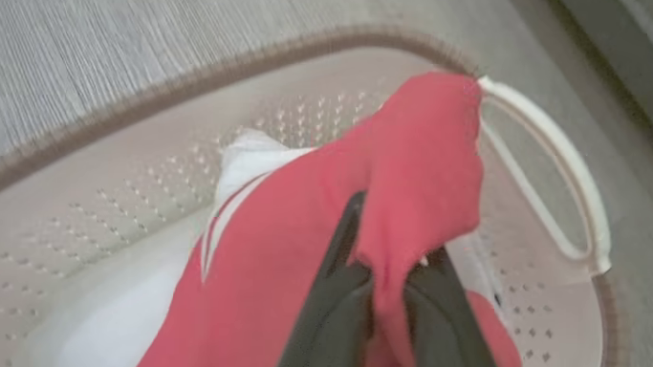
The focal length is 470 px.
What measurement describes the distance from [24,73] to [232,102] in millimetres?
228

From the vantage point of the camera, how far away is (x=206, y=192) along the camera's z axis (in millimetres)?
294

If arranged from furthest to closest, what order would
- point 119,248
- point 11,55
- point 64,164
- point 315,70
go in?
point 11,55
point 119,248
point 315,70
point 64,164

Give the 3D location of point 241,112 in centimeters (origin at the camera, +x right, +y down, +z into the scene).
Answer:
(-4.5, -3.8, 25.4)

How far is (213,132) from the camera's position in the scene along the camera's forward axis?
25.6 cm

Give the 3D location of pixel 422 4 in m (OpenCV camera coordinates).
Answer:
(0.090, -0.173, 0.430)

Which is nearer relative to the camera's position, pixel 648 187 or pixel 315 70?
pixel 315 70

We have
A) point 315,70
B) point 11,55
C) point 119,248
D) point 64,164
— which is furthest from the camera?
point 11,55

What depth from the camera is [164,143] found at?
0.244 meters

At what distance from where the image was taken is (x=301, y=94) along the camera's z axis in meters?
0.262

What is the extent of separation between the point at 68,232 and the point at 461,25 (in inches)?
14.07

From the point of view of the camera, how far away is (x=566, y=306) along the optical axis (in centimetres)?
24.1

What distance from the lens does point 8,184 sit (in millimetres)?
211

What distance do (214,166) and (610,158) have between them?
0.357 metres

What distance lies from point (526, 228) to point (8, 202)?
0.251 m

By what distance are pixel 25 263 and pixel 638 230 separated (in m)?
0.453

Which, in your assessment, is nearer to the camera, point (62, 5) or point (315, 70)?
point (315, 70)

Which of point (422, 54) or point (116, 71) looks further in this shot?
point (116, 71)

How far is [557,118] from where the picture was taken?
0.413 metres

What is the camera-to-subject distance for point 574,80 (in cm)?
42.6

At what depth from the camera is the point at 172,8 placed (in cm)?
40.4

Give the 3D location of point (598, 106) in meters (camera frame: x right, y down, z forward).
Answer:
(0.265, -0.075, 0.421)

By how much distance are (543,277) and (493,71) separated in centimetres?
23.2
